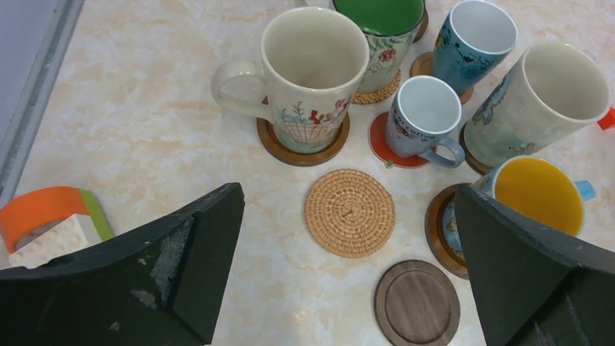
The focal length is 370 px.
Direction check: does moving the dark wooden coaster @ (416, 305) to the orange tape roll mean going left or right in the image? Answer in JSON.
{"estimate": "left"}
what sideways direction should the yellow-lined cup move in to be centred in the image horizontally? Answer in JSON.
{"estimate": "left"}
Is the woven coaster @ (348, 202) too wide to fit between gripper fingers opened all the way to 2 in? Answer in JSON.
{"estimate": true}
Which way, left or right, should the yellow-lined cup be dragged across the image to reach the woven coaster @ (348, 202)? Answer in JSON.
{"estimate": "left"}
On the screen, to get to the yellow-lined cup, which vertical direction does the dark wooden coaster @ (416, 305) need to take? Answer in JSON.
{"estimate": "up"}
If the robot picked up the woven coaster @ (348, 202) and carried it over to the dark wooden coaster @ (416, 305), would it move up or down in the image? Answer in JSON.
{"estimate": "down"}
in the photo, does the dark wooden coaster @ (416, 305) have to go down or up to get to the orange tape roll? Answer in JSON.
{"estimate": "up"}
